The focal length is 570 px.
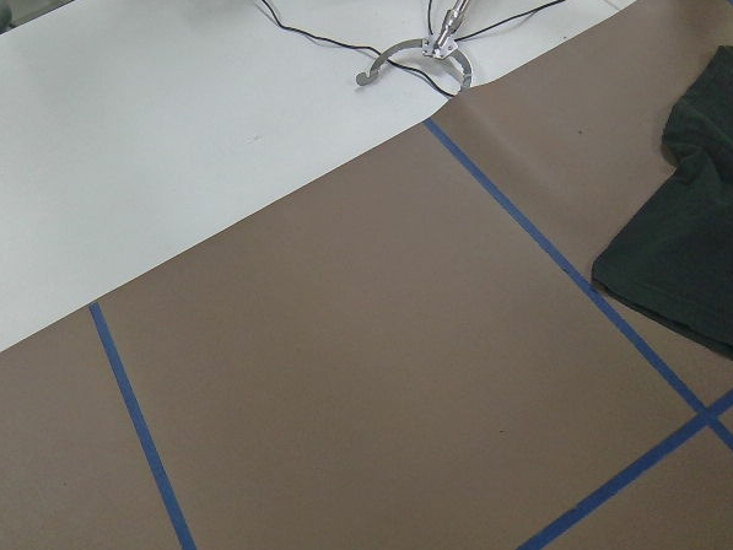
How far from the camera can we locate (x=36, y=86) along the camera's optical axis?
2.963ft

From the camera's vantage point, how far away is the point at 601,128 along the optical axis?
60.7cm

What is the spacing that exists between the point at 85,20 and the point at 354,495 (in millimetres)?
923

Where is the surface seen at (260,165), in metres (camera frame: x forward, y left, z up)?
(0.772, 0.142, 0.148)

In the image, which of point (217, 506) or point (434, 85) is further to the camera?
point (434, 85)

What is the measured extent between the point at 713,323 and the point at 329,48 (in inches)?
25.52

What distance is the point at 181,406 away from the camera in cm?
50.8

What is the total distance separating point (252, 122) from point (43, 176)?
0.998 feet

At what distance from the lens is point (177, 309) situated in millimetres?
556

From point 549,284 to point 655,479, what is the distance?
0.597 feet

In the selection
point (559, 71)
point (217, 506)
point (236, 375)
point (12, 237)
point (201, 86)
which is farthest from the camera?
point (201, 86)

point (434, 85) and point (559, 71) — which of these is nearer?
point (559, 71)

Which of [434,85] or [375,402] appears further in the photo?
[434,85]

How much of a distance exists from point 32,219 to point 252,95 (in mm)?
346

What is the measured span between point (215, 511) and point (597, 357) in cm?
34.3

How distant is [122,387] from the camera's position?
0.524 meters

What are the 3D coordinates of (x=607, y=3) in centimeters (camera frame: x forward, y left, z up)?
(85.2, -36.1, 40.9)

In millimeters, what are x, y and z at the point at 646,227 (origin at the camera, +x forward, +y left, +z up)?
(541, -267, 45)

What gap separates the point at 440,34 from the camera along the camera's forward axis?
81.3cm

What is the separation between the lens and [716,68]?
0.617 m

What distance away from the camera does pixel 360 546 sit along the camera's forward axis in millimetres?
438

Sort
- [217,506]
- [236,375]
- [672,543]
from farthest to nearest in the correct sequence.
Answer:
1. [236,375]
2. [217,506]
3. [672,543]

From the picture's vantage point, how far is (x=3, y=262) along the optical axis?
746mm
